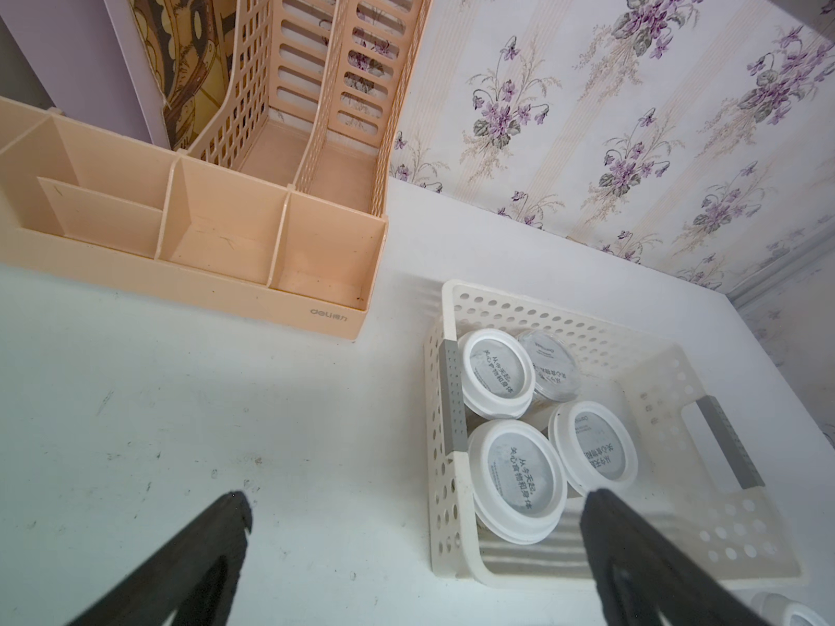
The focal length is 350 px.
How far forward is the white basket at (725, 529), measured from the fingertips along where the gripper points? -> roughly 13.2 cm
How far are the fingers' ends from the peach slatted file organizer at (46, 194)? -> roughly 32.4 cm
How much do the fingers need to go left or right to get in line with the white basket? -> 27.3 cm to the right
